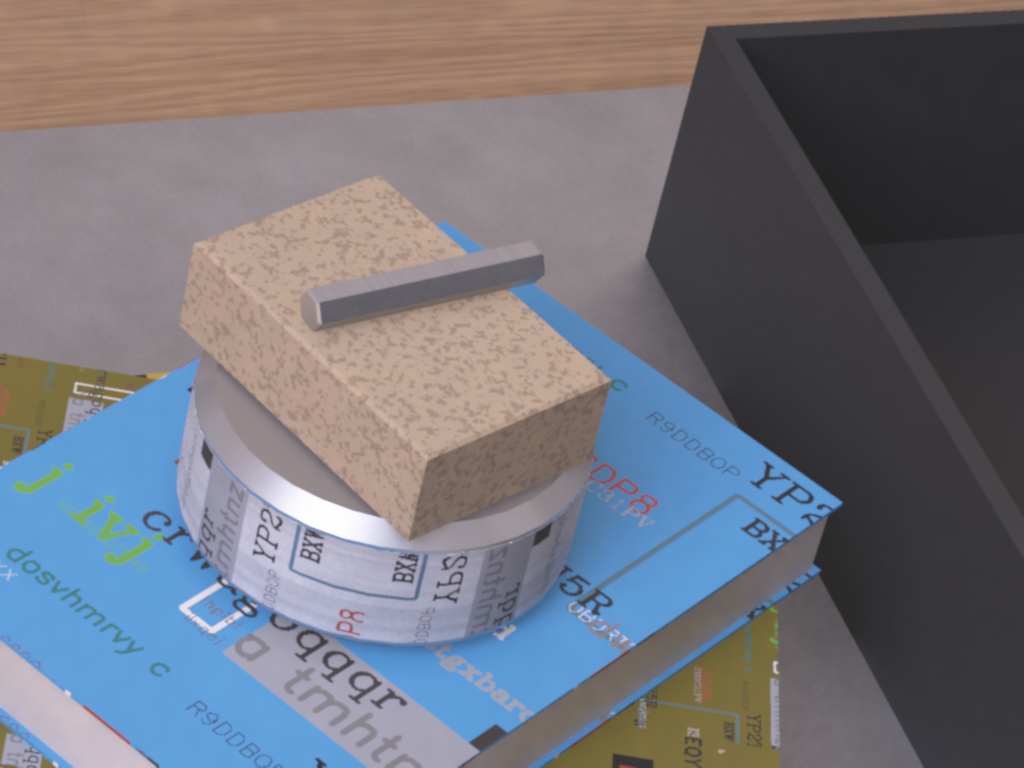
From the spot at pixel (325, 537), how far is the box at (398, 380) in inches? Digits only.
1.4
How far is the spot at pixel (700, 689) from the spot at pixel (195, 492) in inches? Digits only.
4.8
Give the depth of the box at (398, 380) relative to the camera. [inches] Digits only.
33.0
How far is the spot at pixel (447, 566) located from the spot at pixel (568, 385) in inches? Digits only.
1.7
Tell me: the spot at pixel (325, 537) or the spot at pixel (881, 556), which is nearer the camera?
spot at pixel (325, 537)
